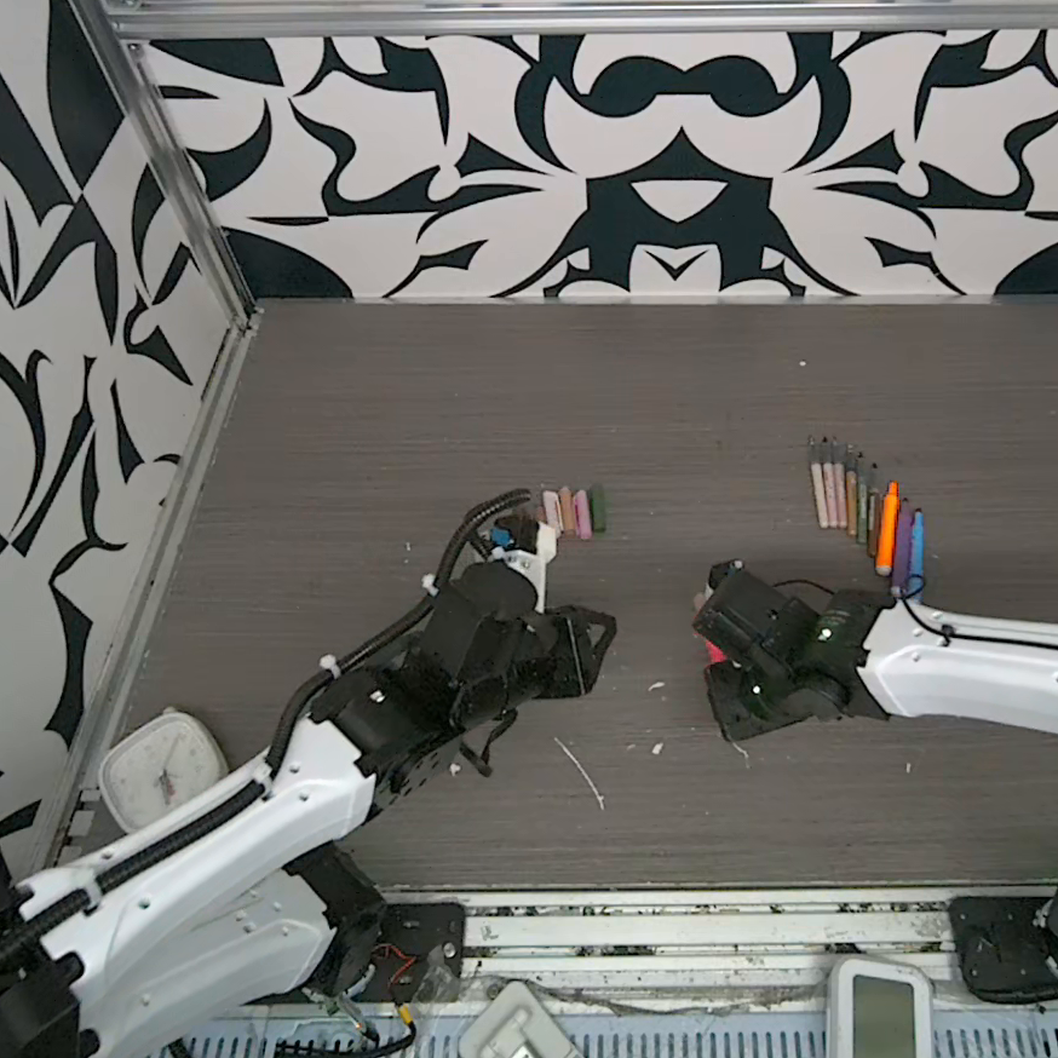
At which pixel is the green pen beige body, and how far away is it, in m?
(816, 452), 1.079 m
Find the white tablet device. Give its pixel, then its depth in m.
(881, 1013), 0.688 m
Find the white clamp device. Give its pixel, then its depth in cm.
(513, 1031), 69.9 cm
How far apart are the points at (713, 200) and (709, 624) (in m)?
0.623
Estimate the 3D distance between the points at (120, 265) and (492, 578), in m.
0.651
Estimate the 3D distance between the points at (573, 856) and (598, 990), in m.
0.102
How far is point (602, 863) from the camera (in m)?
0.802
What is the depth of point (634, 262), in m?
1.227
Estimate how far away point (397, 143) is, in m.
1.089
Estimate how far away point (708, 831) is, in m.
0.819
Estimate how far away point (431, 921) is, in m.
0.762
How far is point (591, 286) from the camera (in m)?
1.248
